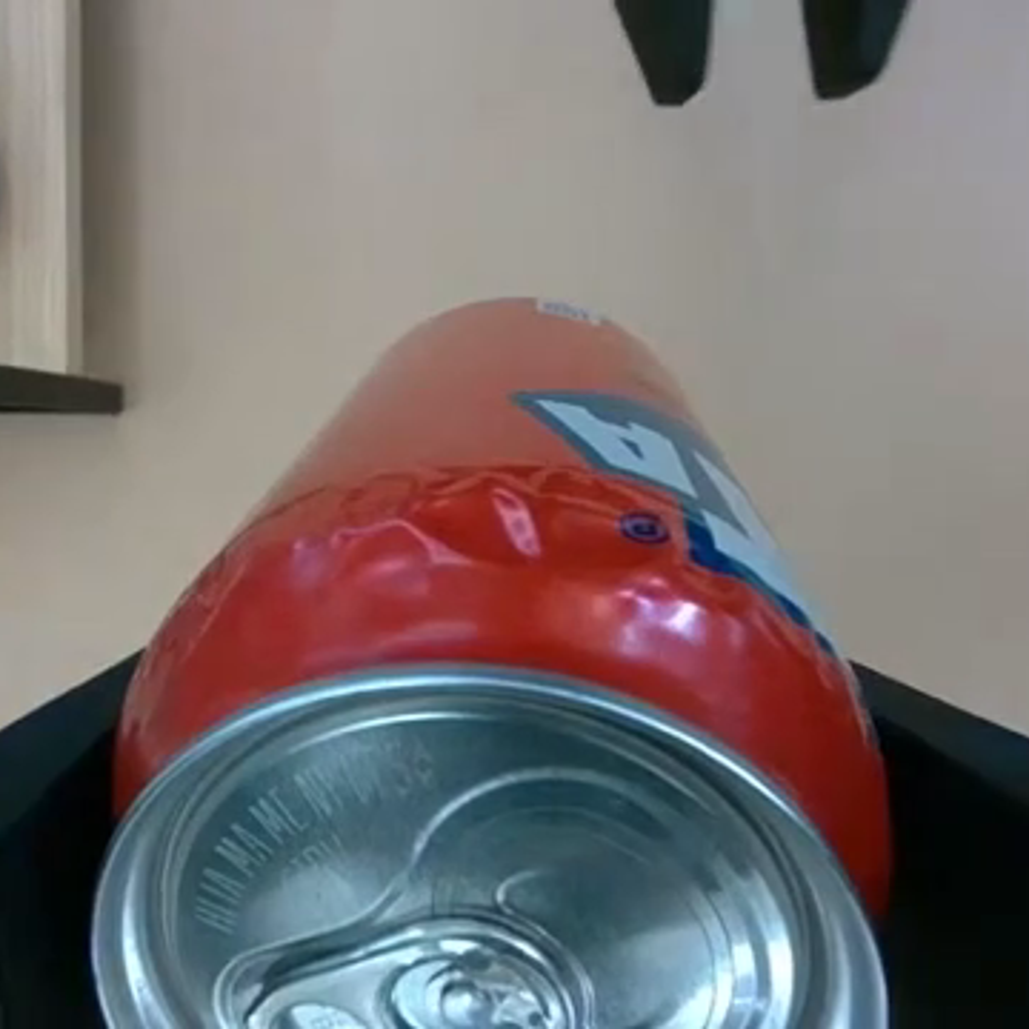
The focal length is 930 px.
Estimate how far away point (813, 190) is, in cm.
31.7
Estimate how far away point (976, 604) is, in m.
0.32
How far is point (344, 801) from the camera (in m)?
0.06
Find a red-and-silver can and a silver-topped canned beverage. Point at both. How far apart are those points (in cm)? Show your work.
Red-and-silver can: at (504, 790), depth ≈ 6.2 cm
Silver-topped canned beverage: at (453, 847), depth ≈ 6.4 cm
Difference in the image plane ≈ 0.6 cm
Depth difference = 6.4 - 6.2 = 0.2 cm
Distance = sqrt(difference in the image plane^2 + depth difference^2) = sqrt(0.6^2 + 0.2^2) = 0.6 cm
